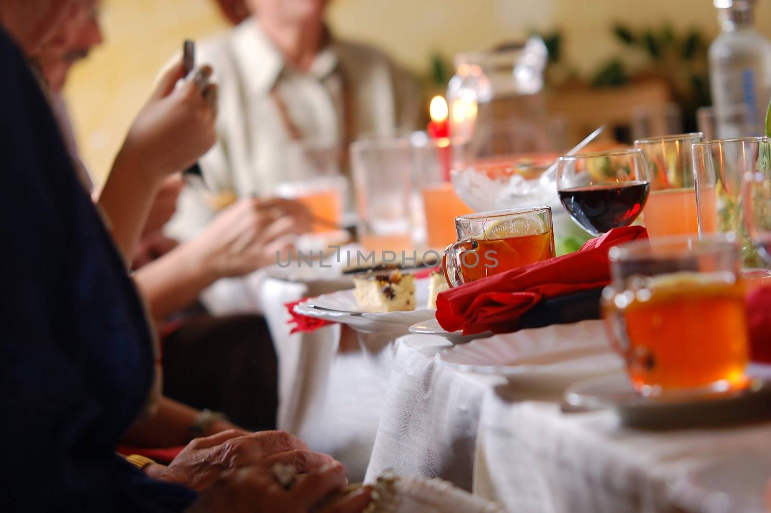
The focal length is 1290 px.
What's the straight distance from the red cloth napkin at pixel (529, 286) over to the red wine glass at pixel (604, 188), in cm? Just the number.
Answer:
20.3
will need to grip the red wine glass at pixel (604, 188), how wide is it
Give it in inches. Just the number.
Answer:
3.4
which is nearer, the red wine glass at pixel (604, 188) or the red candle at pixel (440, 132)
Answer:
red wine glass
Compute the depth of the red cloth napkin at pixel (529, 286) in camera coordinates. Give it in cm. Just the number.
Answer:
104.6
